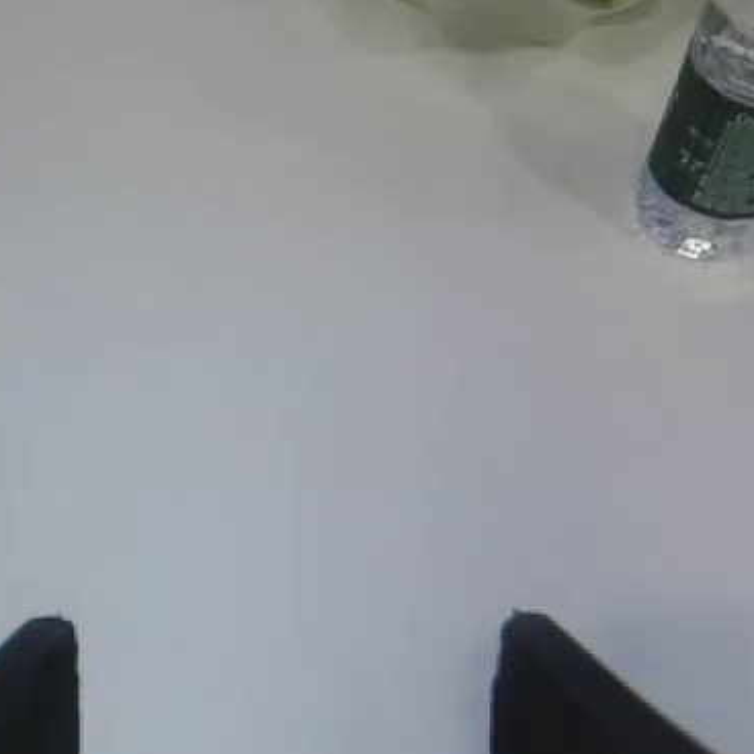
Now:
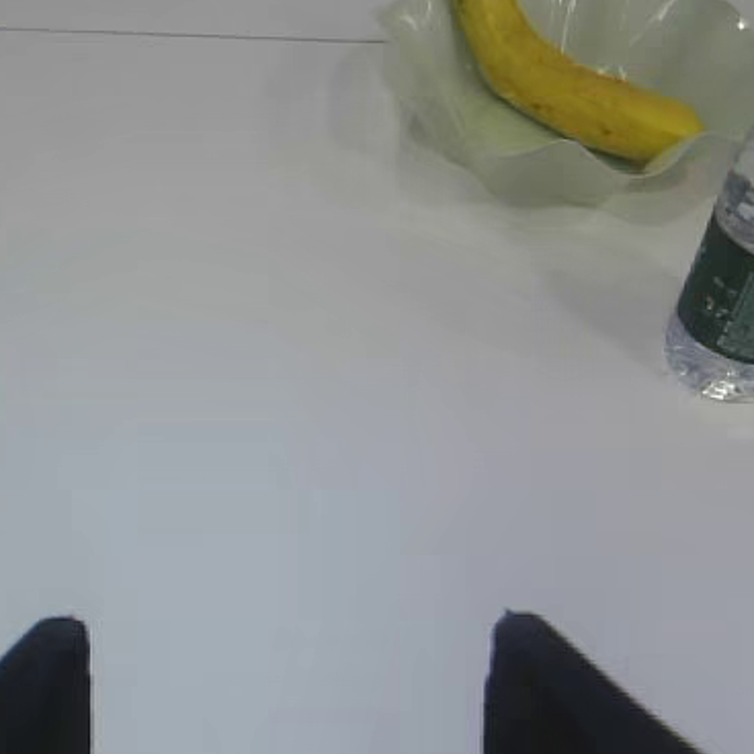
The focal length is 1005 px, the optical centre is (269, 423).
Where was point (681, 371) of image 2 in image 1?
[652, 229]
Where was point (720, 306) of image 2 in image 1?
[695, 158]
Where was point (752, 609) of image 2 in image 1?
[727, 483]
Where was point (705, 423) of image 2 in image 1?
[680, 286]
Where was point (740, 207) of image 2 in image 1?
[717, 45]
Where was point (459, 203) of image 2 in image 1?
[413, 51]
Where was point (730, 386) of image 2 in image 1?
[705, 244]
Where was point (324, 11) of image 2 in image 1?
out of view
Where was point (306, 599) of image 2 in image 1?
[263, 503]
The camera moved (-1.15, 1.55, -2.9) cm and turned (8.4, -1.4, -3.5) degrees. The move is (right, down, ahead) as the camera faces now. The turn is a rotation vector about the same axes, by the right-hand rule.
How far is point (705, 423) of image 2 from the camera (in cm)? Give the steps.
Match in image 1: (680, 286)
Lens distortion: small
Without the rotation = (680, 286) rotated by (-8.4, 1.4, 3.5) degrees = (709, 460)
Disparity in y = 460 - 423 = 37 px
Pixels from centre = 460 - 423 = 37 px
Depth = (focal length * move down - pixels from centre * move ahead) / disparity = (1005 * 1.55 - 37 * (-2.9)) / 37 = (1557.75 - (-107.3)) / 37 = 1665.05 / 37 = 45.0 cm
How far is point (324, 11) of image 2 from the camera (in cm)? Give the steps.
Match in image 1: out of view, so can't triangulate
Depth ~ 68.9 cm
